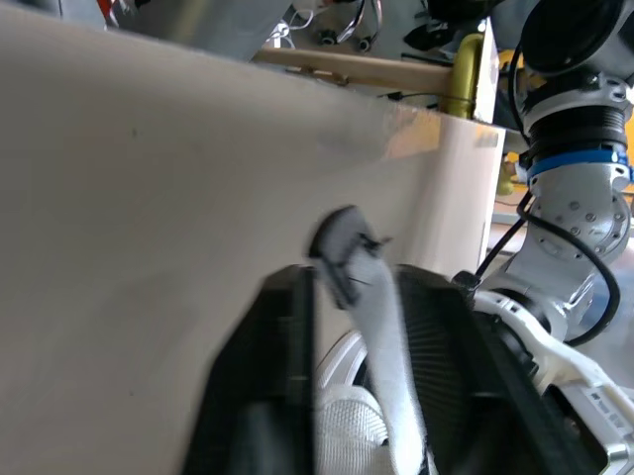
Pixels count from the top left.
In this image, the depth of the spot at pixel <525, 135> is roughly 28.7 centimetres.
The real-world distance between the spot at pixel <506, 302> and the spot at pixel <52, 348> is approximately 22.7 centimetres.
The 3D distance between the spot at pixel <362, 233> and the spot at pixel <582, 221> comes to 20.0 centimetres.
The camera's distance to the spot at pixel <33, 444> comes out to 7.2 centimetres.
From the lens, the spot at pixel <506, 302> is about 23.0 centimetres away.
Between the spot at pixel <52, 348> and the spot at pixel <582, 221>, the greater distance from the camera belongs to the spot at pixel <582, 221>.
The camera's distance to the spot at pixel <142, 79> comes out to 7.7 centimetres.
Measured from the camera, the spot at pixel <362, 233> is 10.6 centimetres away.
